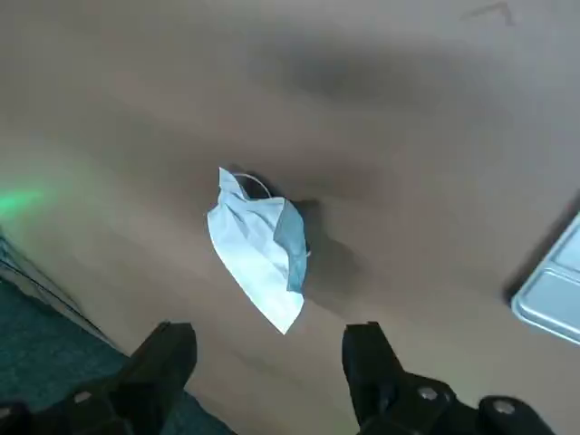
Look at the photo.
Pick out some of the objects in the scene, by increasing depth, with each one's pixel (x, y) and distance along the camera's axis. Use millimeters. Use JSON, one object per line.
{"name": "light blue plastic tray", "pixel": [549, 300], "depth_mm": 278}
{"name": "light blue face mask", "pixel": [262, 243], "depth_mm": 379}
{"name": "dark teal fabric", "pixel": [43, 355], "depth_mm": 724}

